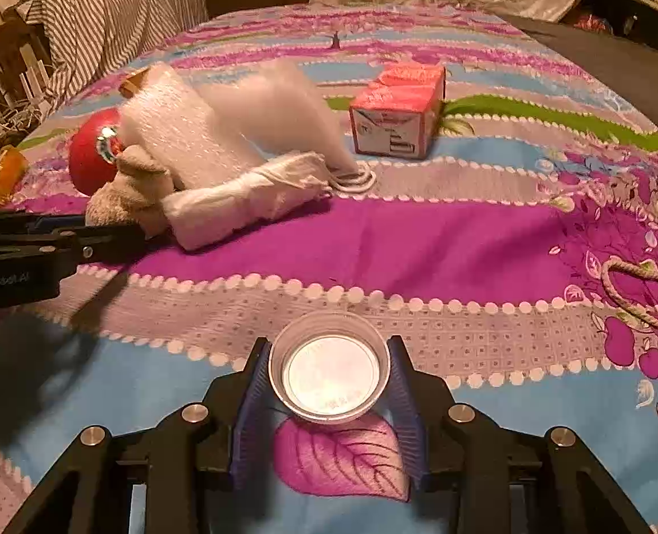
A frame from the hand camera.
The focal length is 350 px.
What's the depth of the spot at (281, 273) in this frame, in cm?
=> Depth: 15.2 cm.
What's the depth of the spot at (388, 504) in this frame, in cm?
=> Depth: 8.6 cm.
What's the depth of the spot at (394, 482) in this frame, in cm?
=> Depth: 9.1 cm.
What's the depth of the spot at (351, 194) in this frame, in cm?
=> Depth: 19.9 cm.
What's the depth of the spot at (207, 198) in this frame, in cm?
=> Depth: 16.0 cm.
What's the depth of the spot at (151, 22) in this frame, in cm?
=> Depth: 123.4 cm.
